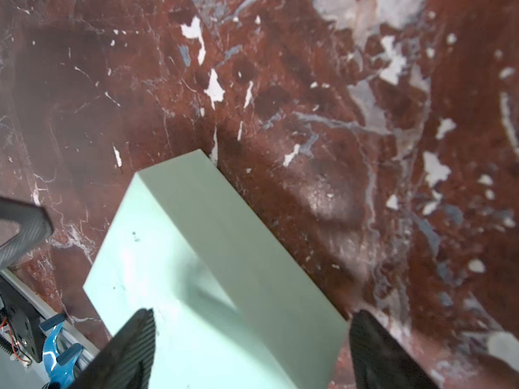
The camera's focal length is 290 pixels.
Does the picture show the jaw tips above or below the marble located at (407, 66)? below
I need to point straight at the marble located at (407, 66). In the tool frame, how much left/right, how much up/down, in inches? 1.7 inches to the right, then 2.9 inches up
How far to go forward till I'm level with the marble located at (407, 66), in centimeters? approx. 2.1 centimeters
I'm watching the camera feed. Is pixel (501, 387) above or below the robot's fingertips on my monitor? below
